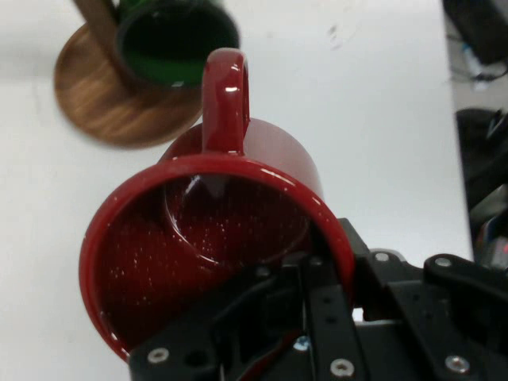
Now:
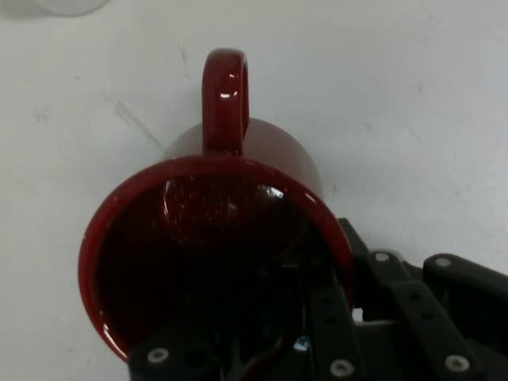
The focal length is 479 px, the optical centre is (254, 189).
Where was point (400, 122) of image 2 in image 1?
hidden
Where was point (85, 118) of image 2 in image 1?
out of view
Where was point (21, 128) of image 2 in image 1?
out of view
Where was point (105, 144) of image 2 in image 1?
out of view
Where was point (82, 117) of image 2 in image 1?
out of view
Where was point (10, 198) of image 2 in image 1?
out of view
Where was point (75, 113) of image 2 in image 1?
out of view
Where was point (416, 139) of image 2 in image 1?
hidden
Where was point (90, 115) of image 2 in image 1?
out of view
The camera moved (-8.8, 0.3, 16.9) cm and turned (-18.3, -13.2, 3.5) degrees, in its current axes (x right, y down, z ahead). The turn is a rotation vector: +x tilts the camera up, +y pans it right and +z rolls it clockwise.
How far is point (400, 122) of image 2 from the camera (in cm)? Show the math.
Same point in image 1: hidden, so can't triangulate
Estimated depth ≈ 26.1 cm
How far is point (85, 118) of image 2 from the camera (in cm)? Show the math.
Same point in image 1: out of view, so can't triangulate
Estimated depth ≈ 28.8 cm
